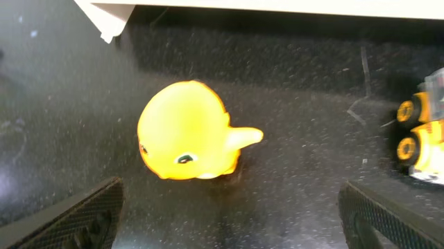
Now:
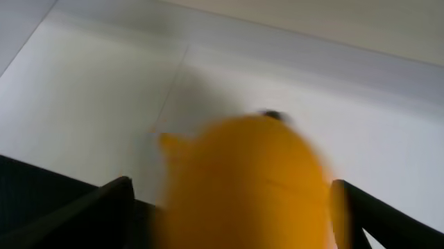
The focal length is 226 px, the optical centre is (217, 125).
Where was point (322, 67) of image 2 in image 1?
out of view
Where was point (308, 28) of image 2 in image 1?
out of view
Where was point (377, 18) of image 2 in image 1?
out of view
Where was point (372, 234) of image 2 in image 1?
on the gripper
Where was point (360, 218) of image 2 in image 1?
on the gripper
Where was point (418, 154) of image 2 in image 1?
out of view
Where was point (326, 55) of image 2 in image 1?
out of view
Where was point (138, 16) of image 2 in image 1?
out of view
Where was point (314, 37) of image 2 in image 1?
out of view
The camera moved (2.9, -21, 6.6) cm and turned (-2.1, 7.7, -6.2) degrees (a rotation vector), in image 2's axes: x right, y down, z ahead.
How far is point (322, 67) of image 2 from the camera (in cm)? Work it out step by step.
Match in image 1: out of view, so can't triangulate
Estimated depth: about 21.2 cm
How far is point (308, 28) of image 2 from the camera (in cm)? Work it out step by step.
Match in image 1: out of view, so can't triangulate
Estimated depth: about 21.7 cm
